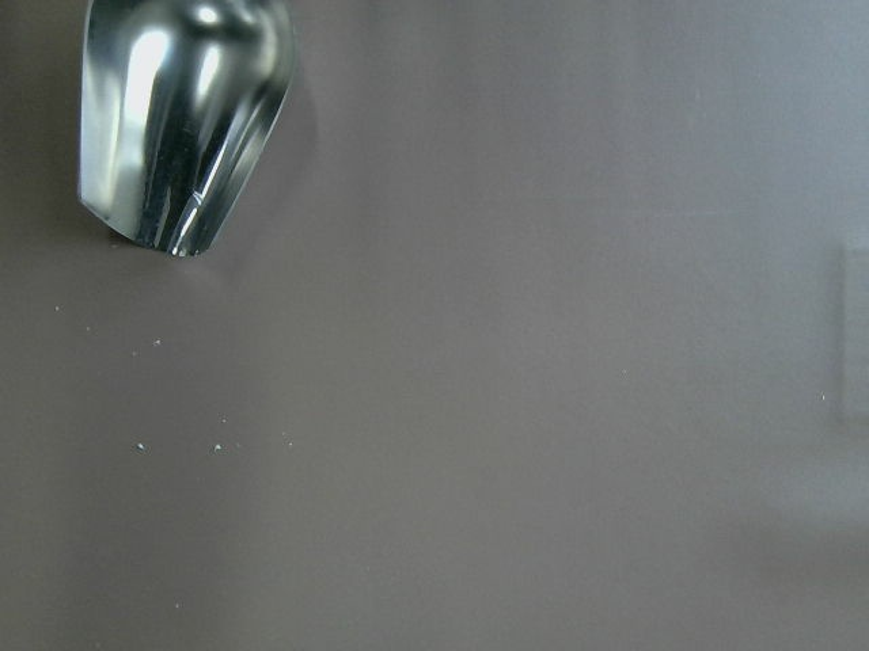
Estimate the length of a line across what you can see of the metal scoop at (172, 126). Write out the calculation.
Actual size ≈ 8.6 cm
Edges: (82, 124), (270, 129)
Size in the image = sqrt((270 - 82)^2 + (129 - 124)^2) = 188 px
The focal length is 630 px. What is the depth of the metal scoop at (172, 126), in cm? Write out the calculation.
Distance = focal length * actual size / size in the image = 630 * 8.6 / 188 = 28.8 cm
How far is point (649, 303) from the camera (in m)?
0.340
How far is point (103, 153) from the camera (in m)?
0.297
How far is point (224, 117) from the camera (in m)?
0.301
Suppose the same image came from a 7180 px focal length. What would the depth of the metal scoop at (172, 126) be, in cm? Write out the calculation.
Distance = focal length * actual size / size in the image = 7180 * 8.6 / 188 = 328.4 cm
